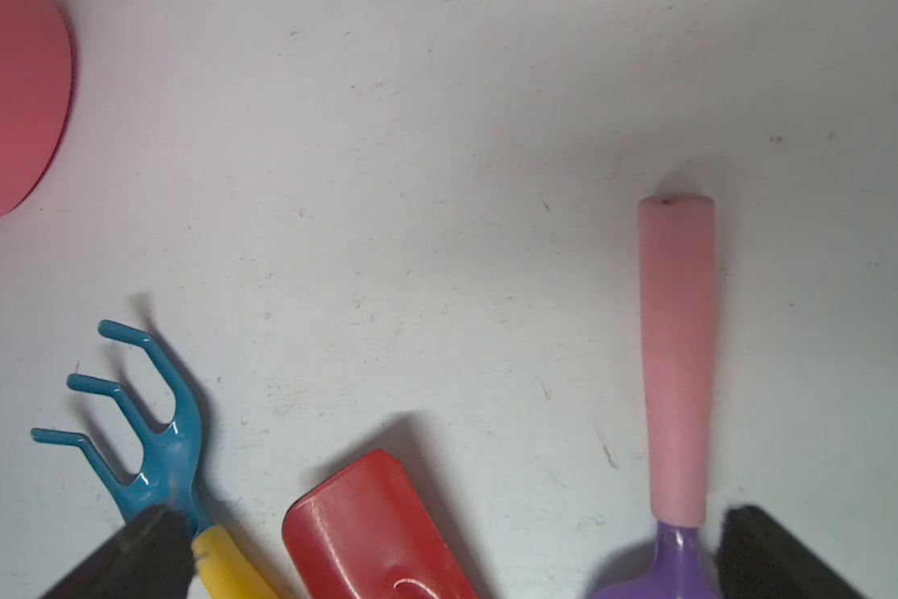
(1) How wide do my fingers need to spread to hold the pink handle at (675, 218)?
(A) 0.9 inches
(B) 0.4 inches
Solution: A
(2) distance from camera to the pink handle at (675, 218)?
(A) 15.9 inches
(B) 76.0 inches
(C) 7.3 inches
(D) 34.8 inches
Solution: C
